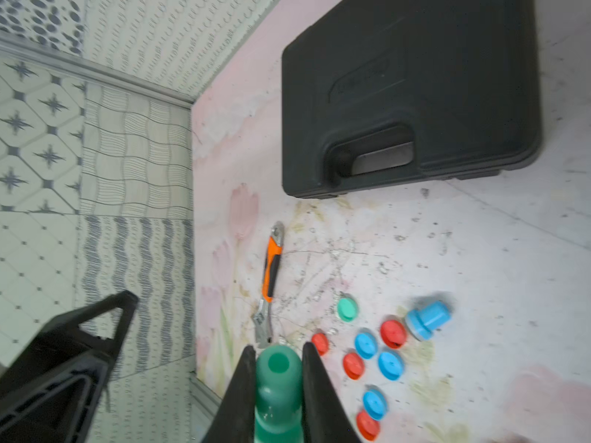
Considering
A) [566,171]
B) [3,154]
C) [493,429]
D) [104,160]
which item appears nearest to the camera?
[566,171]

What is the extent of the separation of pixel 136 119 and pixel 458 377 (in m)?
0.805

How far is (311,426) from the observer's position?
61 mm

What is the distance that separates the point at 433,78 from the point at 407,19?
58 mm

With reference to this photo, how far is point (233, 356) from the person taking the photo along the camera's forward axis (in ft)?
1.665

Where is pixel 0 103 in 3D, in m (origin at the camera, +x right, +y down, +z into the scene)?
(-0.606, -0.225, 0.454)

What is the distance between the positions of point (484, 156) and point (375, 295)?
6.79 inches

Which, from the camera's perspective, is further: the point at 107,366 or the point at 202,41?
the point at 202,41

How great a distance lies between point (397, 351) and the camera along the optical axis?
0.278m

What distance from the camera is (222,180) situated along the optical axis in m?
0.561

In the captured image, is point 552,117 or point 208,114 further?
point 208,114

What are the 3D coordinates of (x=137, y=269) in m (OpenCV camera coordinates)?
(-0.403, 0.114, 0.599)

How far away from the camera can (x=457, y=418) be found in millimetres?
239

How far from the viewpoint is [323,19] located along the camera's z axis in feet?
0.899

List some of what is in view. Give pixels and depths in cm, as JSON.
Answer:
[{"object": "green stamp", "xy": [276, 384], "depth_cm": 7.3}]

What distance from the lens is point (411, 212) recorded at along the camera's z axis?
0.882ft

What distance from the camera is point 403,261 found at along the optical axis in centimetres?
27.4

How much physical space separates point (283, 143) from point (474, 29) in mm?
199
